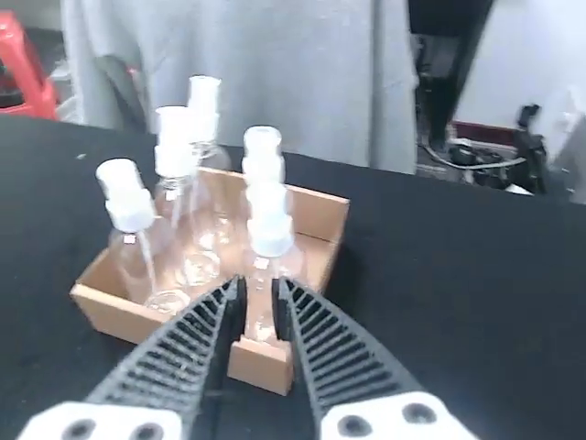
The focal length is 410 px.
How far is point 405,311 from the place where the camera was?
0.308 meters

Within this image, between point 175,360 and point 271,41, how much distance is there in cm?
54.4

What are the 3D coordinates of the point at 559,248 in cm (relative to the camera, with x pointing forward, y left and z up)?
(33.8, -22.1, -2.7)

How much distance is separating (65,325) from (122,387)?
27.1 cm

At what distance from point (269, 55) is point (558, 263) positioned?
1.414 feet

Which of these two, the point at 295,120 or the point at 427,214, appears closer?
the point at 427,214

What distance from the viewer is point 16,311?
0.328m

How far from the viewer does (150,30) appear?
600mm

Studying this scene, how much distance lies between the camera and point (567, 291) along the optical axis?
1.023ft

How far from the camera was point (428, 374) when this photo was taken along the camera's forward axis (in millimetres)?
276

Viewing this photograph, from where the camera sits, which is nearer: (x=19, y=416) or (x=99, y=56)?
(x=19, y=416)

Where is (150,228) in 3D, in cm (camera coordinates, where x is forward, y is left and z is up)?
(26.3, 8.7, -0.8)

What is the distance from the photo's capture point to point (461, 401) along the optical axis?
0.263 meters

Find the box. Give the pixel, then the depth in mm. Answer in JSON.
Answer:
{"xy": [110, 307], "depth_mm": 271}

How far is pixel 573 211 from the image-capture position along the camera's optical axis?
36.5cm

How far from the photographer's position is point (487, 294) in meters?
0.314

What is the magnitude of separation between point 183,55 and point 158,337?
58.5cm

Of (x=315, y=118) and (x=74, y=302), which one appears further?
(x=315, y=118)
